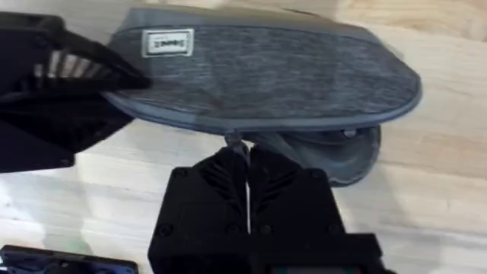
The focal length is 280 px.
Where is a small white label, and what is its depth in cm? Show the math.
Location: (168, 42)
Edge pixels: (143, 44), (193, 42)
Size in pixels = sqrt((193 - 143)^2 + (44 - 42)^2) = 50 px
True size ≈ 3.9 cm
Depth = focal length * true size / size in pixels = 280 * 3.9 / 50 = 21.8 cm
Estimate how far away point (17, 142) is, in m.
0.158
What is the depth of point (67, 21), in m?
0.241
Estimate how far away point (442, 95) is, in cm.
25.7
